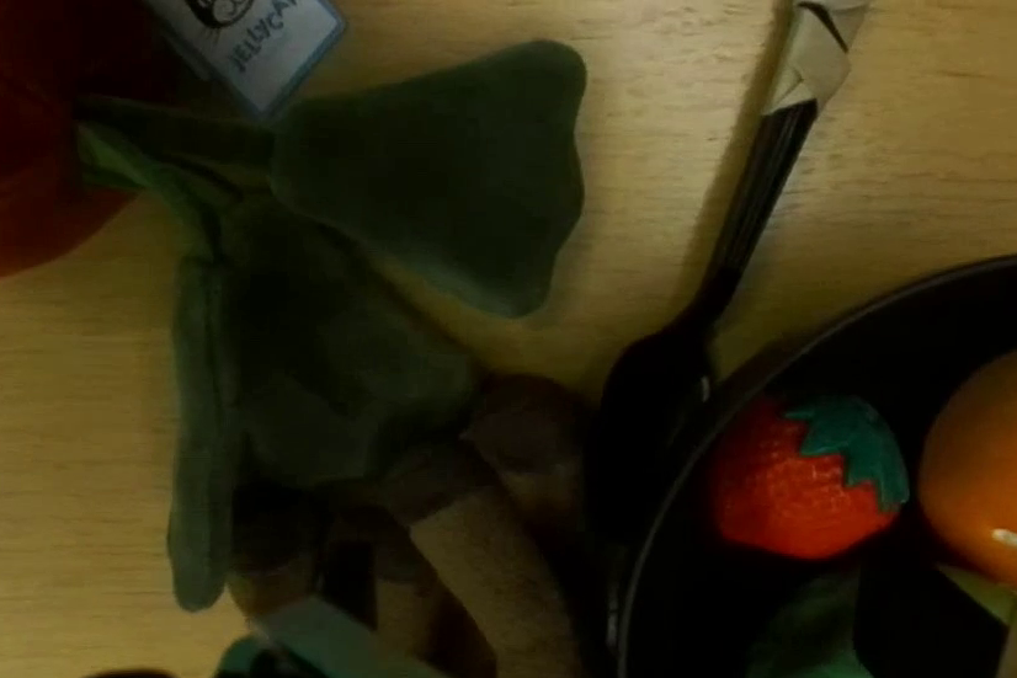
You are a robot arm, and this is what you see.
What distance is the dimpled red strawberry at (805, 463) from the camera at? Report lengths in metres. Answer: approx. 0.20 metres
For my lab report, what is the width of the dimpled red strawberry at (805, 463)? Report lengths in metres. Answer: approx. 0.04 metres
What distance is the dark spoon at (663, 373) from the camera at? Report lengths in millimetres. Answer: approx. 238 millimetres
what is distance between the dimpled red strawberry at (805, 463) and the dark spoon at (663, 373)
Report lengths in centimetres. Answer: approx. 5 centimetres
